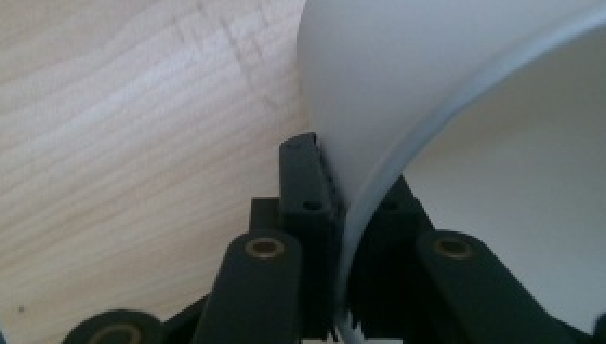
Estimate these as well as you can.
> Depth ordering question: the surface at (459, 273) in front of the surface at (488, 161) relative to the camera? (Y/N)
Y
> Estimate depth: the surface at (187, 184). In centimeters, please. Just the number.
20.2
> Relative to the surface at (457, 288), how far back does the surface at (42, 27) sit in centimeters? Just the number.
12.5
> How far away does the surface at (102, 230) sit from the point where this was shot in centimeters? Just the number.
20.2
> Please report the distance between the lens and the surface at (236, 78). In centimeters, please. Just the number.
19.8
